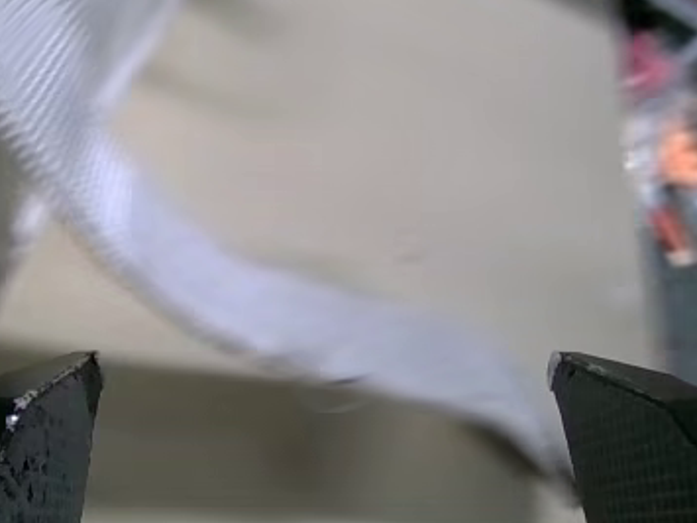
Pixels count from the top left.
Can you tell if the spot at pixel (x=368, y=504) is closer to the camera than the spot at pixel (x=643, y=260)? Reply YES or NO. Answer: YES
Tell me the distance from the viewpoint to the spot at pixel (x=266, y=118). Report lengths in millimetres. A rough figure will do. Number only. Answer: 158
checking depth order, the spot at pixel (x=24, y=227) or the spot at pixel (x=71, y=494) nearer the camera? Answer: spot at pixel (x=71, y=494)
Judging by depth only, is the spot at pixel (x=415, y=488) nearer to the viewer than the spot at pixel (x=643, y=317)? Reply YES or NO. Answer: YES
